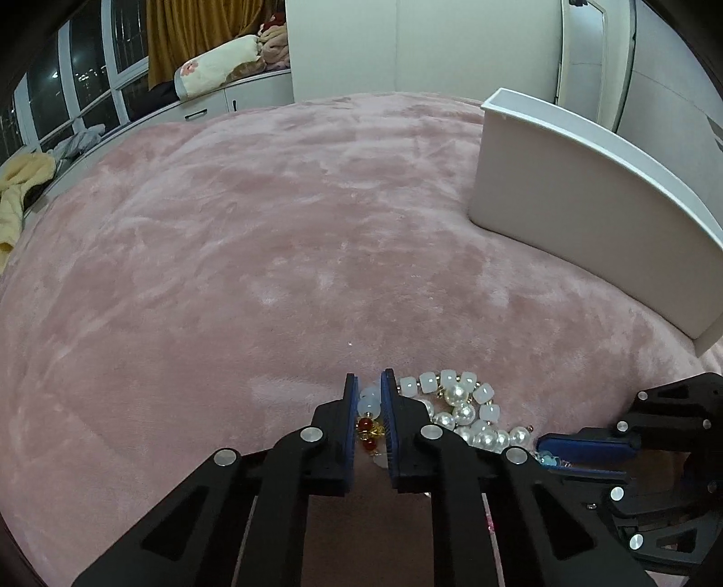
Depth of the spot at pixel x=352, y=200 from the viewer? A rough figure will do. ~20 cm
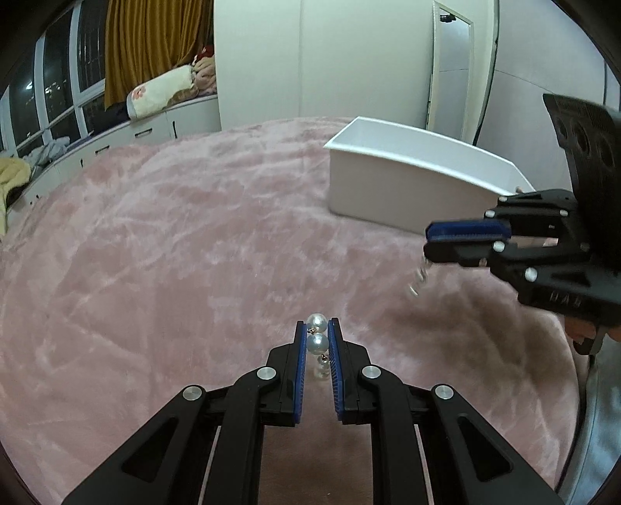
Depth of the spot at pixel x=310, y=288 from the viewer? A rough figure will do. ~22 cm
